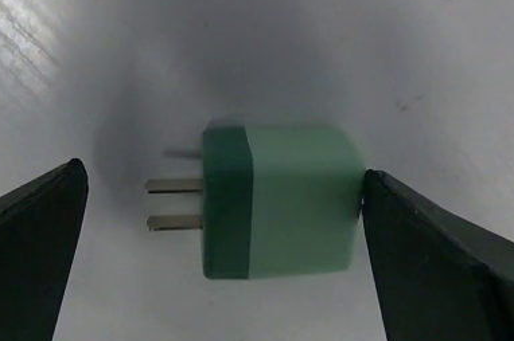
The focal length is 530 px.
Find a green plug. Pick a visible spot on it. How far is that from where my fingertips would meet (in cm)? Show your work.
Where the fingertips would meet: pixel (223, 178), depth: about 14.9 cm
Green plug: pixel (280, 199), depth: about 14.5 cm
Ahead = object depth - fingertip depth = 14.5 - 14.9 = -0.4 cm
Right of the fingertips: about 1.6 cm
Down from the fingertips: about 0.5 cm
Distance = sqrt(ahead^2 + right^2 + down^2) = sqrt((-0.4)^2 + 1.6^2 + 0.5^2) = 1.7 cm
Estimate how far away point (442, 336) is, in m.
0.090
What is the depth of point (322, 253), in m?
0.155
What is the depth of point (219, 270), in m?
0.153
